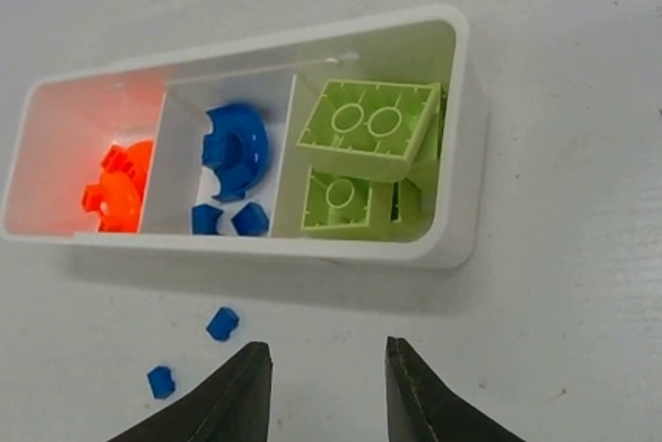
(1) Tearing strips off a print of this image starting at its top, which of the small blue brick located at (224, 323) or the lime-green brick located at (365, 131) is torn away first? Return JSON.
Solution: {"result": "the lime-green brick"}
(2) After rotating the image a quarter turn to the right, would the lime-green brick located at (365, 131) sit below or above the small blue brick located at (224, 323)? Return JSON.
Solution: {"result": "below"}
(3) To slide the lime-green brick located at (365, 131) toward the small blue brick located at (224, 323), which way should I push it, right or left, from the camera's view? Return JSON.
Solution: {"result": "left"}
(4) Treating the image as a 2D array with row 0 at the bottom, is the small blue brick located at (224, 323) in a lower-numbered row than the lime-green brick located at (365, 131)? Return JSON.
Solution: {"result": "yes"}
